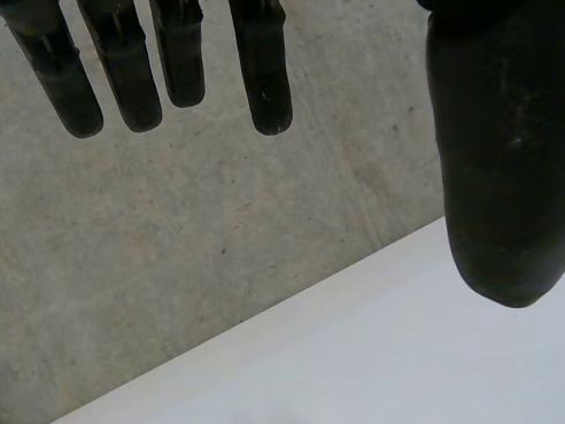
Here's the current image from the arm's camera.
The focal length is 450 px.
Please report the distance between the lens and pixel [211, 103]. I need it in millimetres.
614
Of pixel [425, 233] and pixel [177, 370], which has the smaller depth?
pixel [177, 370]
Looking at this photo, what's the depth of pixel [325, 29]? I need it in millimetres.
654
